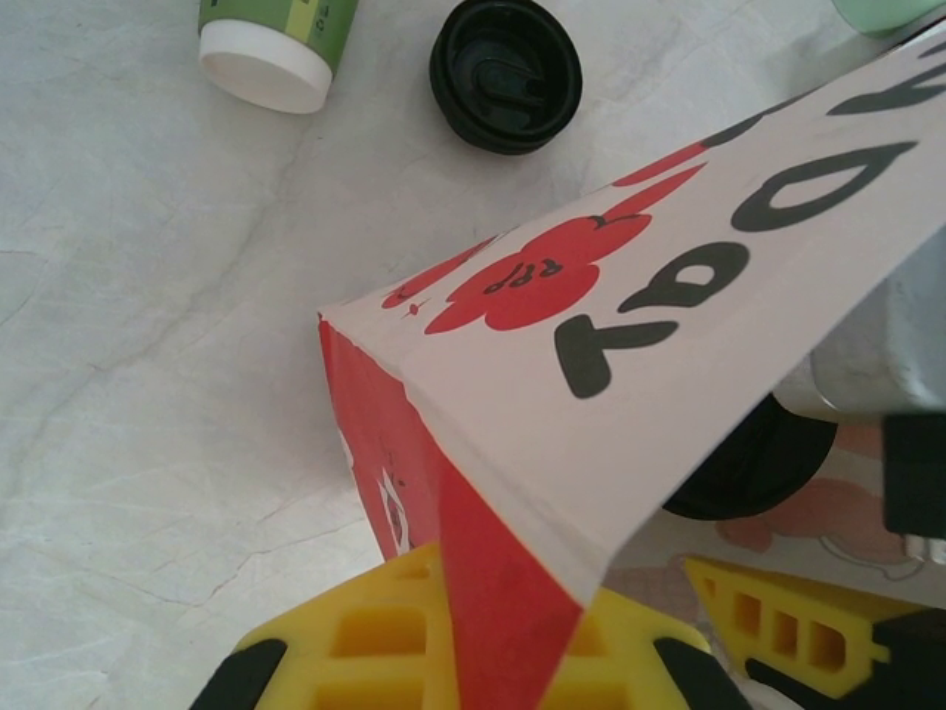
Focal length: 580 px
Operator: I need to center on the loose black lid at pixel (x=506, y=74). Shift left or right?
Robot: Right
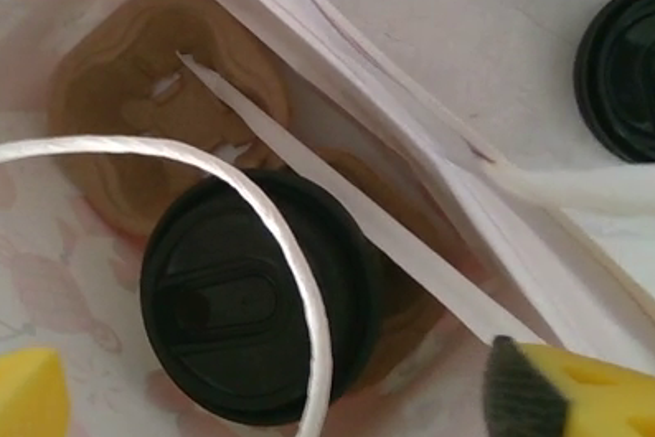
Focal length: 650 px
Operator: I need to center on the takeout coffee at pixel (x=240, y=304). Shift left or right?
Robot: Left
